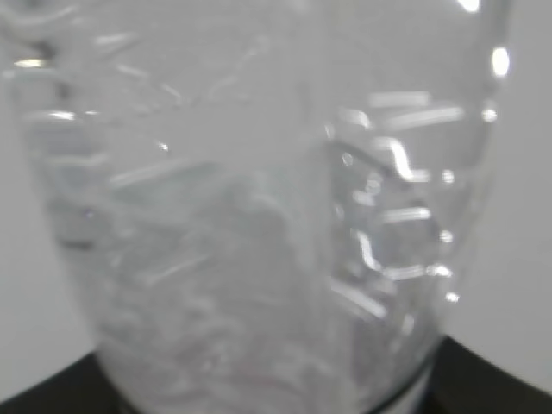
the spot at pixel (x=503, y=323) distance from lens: 23.0 cm
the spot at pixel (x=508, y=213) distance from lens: 24.4 cm
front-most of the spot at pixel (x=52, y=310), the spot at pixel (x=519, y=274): The spot at pixel (x=519, y=274)
